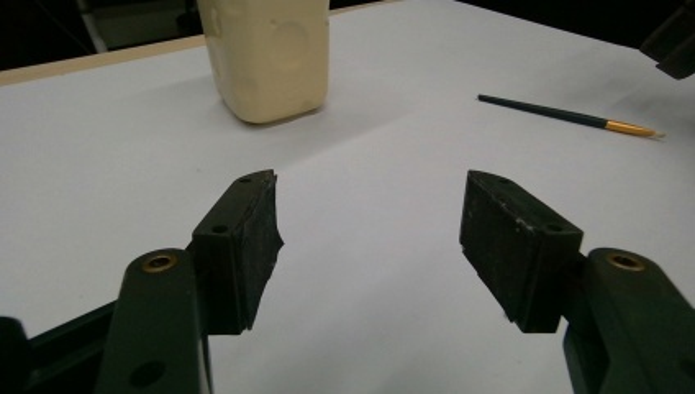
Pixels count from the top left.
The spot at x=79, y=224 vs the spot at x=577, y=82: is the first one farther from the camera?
no
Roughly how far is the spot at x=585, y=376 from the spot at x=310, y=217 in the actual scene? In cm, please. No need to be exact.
I'd say 17 centimeters.
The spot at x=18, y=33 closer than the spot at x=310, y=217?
no
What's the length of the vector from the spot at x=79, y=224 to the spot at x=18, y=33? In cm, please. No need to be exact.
Around 183 centimeters.
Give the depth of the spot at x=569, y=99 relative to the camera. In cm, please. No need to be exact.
It's 35 centimeters away.
